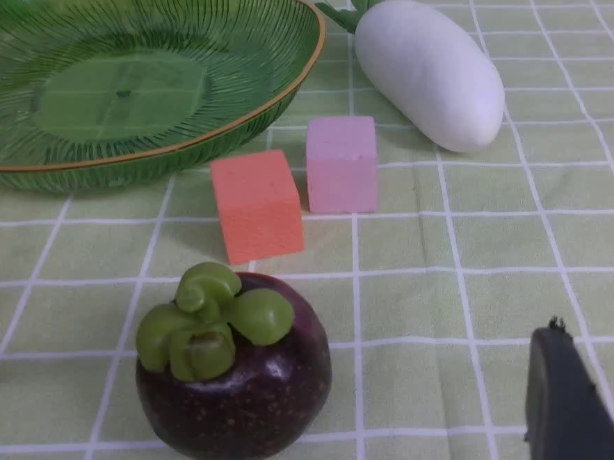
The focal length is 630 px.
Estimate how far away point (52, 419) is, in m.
0.235
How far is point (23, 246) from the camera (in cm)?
29.8
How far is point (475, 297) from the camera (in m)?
0.278
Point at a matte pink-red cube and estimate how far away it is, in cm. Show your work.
Location: (259, 207)
Endpoints: (248, 154), (269, 256)
Size in the image = √((269 - 248)² + (256 - 154)²) = 104 px
Physical size ≈ 4.8 cm
Distance from the camera = focal length × physical size / size in the image = 630 × 4.8 / 104 = 29.1 cm
